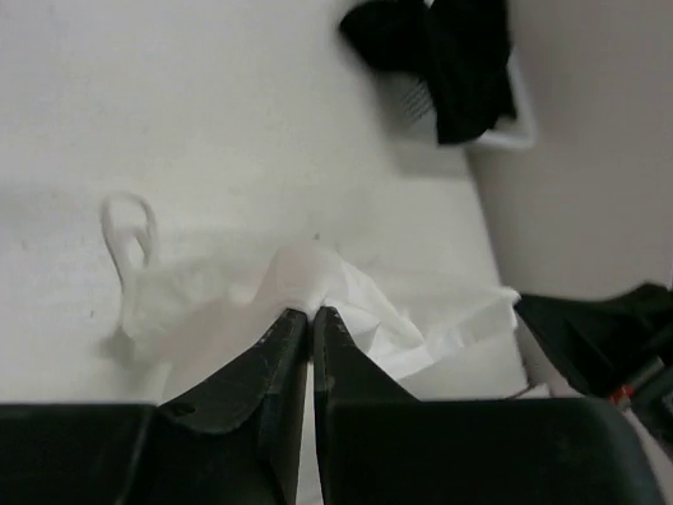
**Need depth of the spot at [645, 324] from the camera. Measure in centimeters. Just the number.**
34.6

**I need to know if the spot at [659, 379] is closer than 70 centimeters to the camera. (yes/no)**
Yes

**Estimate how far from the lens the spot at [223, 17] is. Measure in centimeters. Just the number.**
57.9

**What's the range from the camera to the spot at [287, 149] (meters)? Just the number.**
0.591

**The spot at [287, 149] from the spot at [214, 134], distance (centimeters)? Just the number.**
9.5

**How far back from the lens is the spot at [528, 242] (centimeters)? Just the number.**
85.1

